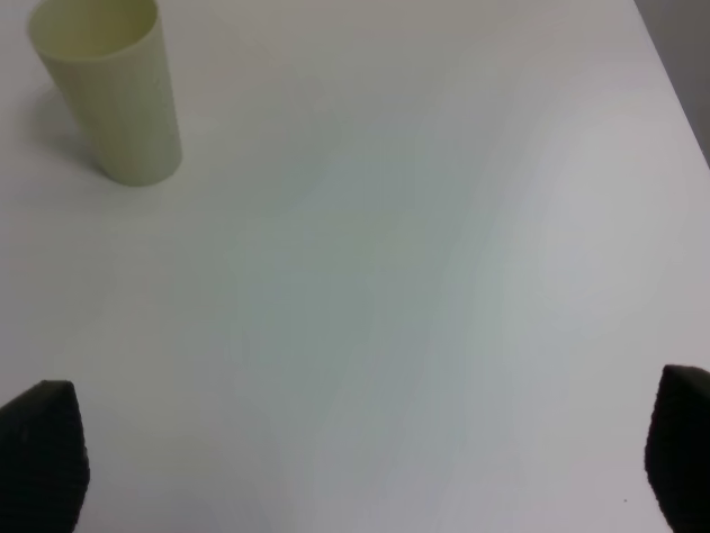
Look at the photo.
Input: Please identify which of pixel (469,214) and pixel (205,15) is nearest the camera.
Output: Pixel (469,214).
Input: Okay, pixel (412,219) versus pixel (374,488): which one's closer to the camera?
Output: Pixel (374,488).
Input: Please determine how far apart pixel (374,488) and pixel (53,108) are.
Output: Approximately 360 mm.
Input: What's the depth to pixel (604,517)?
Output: Approximately 346 mm.
